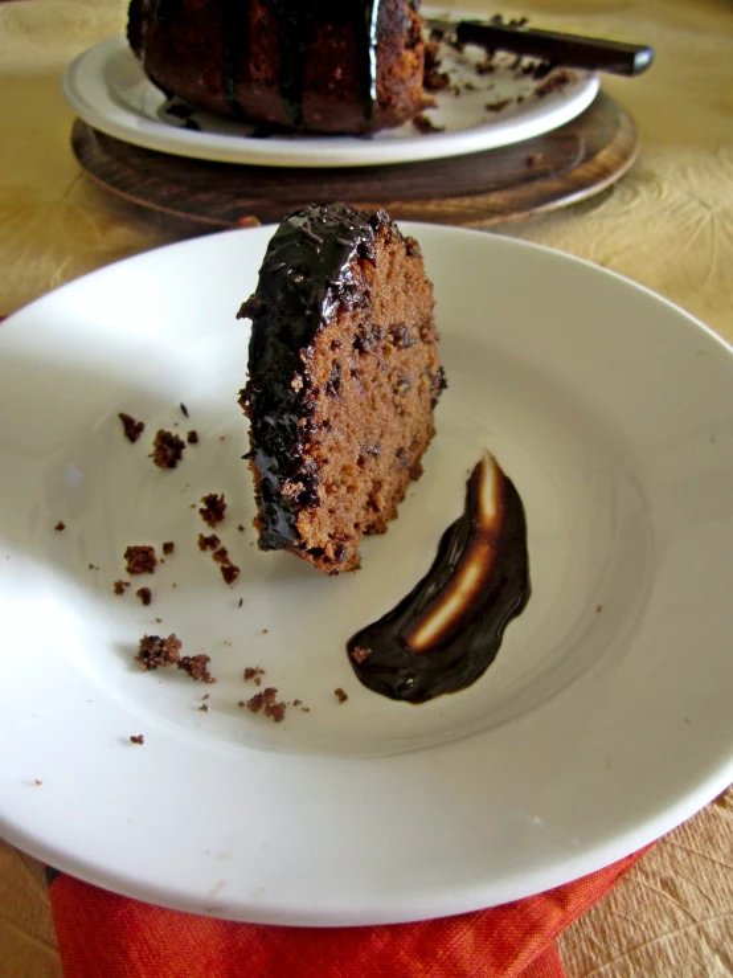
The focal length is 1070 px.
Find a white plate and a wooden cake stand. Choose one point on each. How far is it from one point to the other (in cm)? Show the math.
White plate: at (222, 139), depth ≈ 48.1 cm
Wooden cake stand: at (385, 184), depth ≈ 49.6 cm
Difference in the image plane ≈ 7.5 cm
Depth difference = 49.6 − 48.1 = 1.5 cm
Total distance = √(difference in the image plane² + depth difference²) = √(7.5² + 1.5²) = 7.6 cm
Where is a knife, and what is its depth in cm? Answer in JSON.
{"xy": [552, 45], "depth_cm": 54.8}
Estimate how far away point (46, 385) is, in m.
0.385
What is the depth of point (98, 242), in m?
0.501
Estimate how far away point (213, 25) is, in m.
0.492
